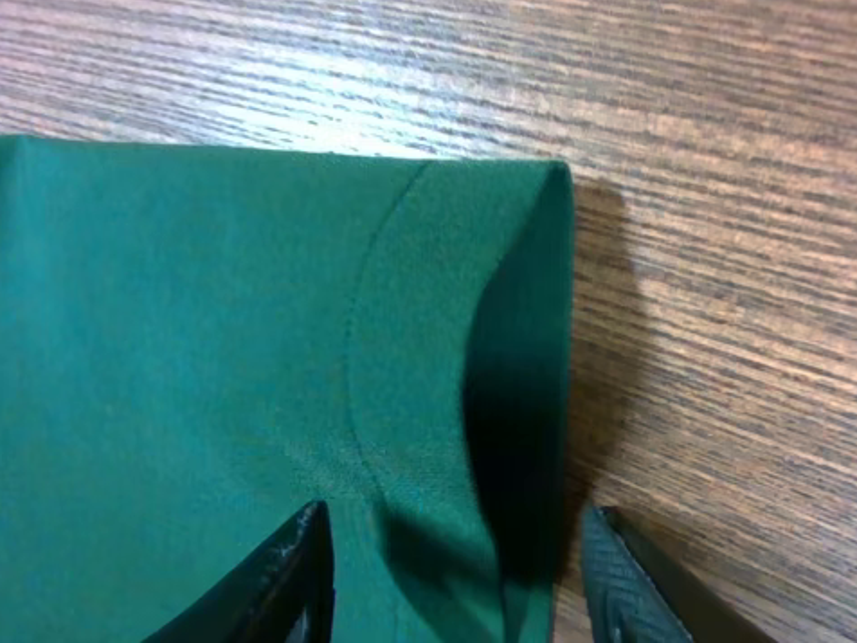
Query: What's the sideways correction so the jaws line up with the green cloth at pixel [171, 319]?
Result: 68 mm left.
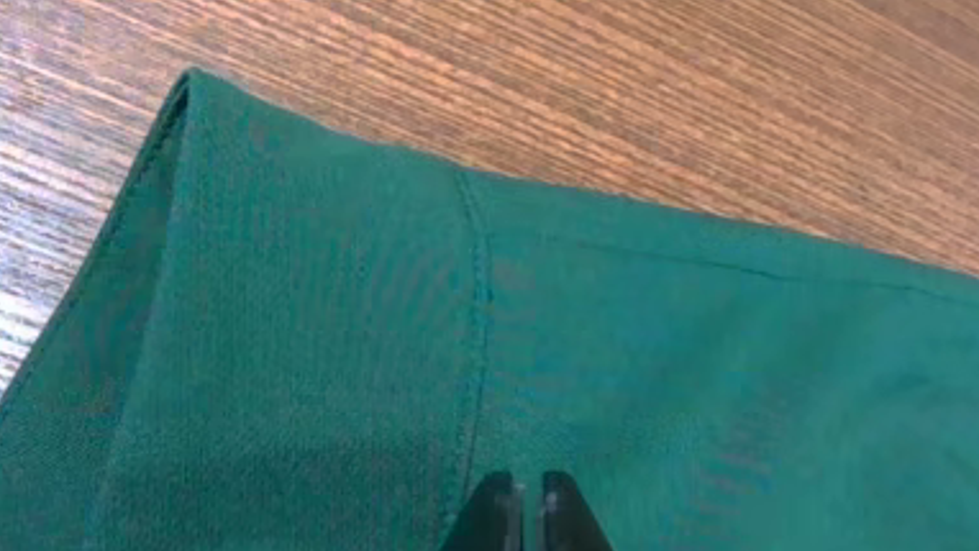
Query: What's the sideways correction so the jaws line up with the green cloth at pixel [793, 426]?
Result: 46 mm right.
